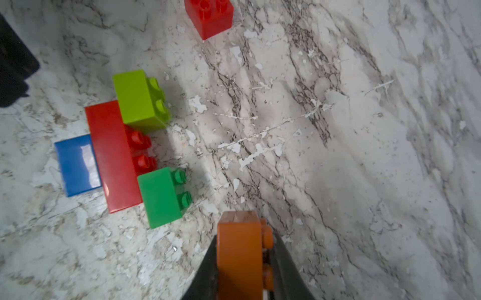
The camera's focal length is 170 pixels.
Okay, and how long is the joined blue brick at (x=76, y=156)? 31 millimeters
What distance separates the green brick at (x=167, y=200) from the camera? 105 millimeters
